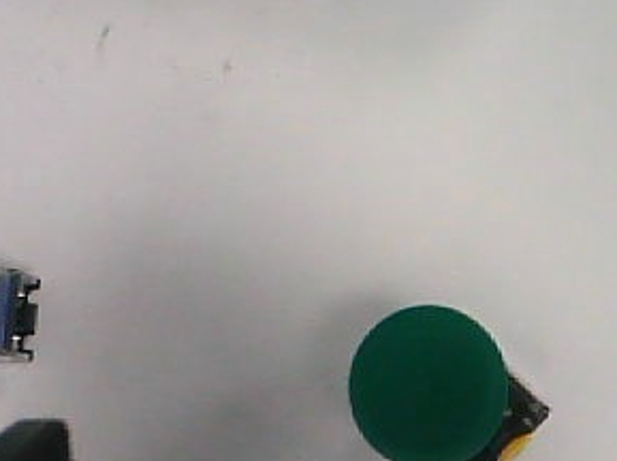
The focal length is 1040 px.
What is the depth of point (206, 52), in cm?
36.8
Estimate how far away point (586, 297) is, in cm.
31.4
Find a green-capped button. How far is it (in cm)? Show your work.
Pixel: (432, 389)
Opposite edges: (349, 388), (509, 388)
Apparent size = 509 − 349 = 160 px
Real size ≈ 3.8 cm
Depth = focal length × real size ÷ apparent size = 1040 × 3.8 ÷ 160 = 24.7 cm
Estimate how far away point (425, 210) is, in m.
0.334
